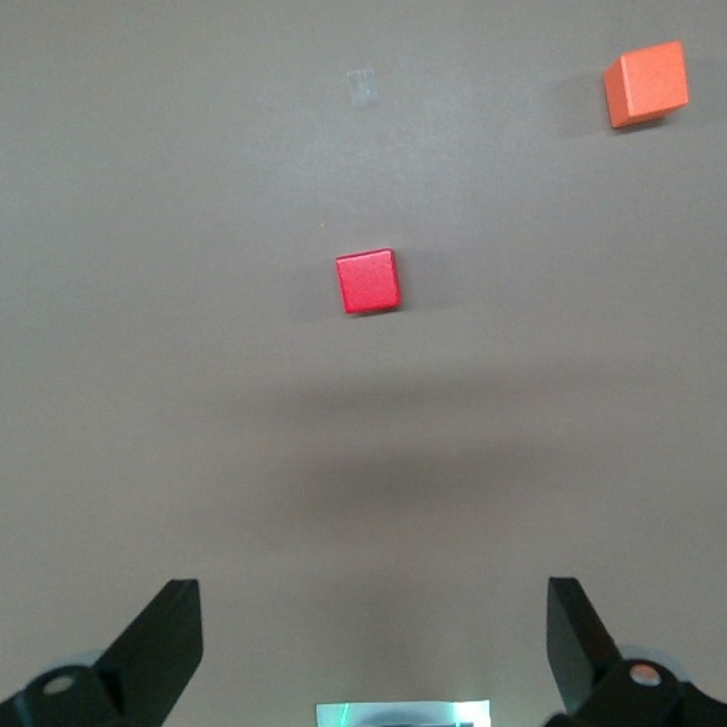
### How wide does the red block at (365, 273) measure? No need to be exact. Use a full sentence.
The width of the red block at (365, 273) is 2 inches.

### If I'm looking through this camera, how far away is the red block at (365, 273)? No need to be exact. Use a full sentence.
The camera is separated from the red block at (365, 273) by 20 inches.

